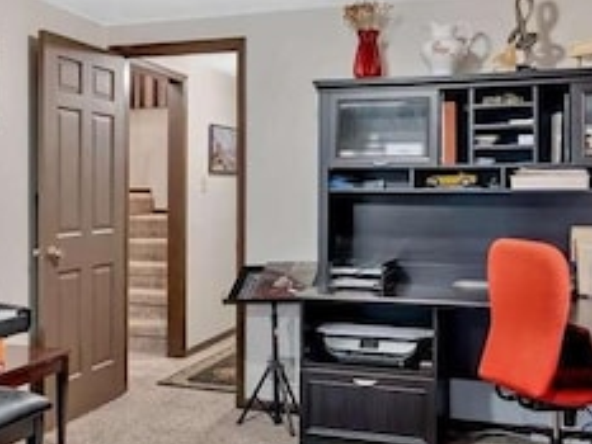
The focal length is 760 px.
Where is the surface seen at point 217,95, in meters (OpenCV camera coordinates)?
(-0.68, -1.08, 6.42)

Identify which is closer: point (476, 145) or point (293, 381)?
point (476, 145)

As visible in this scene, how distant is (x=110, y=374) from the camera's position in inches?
178

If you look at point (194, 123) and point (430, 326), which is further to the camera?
point (194, 123)

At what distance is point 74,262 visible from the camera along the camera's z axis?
4.20 m

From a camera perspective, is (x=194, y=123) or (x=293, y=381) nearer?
(x=293, y=381)

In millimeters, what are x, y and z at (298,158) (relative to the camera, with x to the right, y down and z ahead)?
(7, -370, 4389)

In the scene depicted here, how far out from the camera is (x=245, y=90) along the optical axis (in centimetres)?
446

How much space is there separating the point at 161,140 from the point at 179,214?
669 millimetres

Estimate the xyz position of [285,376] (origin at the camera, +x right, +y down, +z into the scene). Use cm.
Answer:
(-7, 89, 435)

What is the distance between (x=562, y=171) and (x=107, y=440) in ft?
8.51

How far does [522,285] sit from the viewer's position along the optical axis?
114 inches

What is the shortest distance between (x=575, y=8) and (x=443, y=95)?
825mm

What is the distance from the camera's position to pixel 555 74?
3590mm

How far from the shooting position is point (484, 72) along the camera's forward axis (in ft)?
12.4

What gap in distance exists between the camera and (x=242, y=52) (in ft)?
14.6

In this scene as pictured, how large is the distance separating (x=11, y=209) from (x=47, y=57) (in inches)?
32.4

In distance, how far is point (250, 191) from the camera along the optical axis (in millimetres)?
4487

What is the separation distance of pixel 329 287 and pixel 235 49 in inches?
62.4

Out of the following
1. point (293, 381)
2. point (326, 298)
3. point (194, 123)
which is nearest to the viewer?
point (326, 298)

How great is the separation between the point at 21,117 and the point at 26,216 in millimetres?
530

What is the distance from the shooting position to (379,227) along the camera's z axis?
4194mm

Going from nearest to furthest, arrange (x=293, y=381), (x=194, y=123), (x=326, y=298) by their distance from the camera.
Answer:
(x=326, y=298), (x=293, y=381), (x=194, y=123)
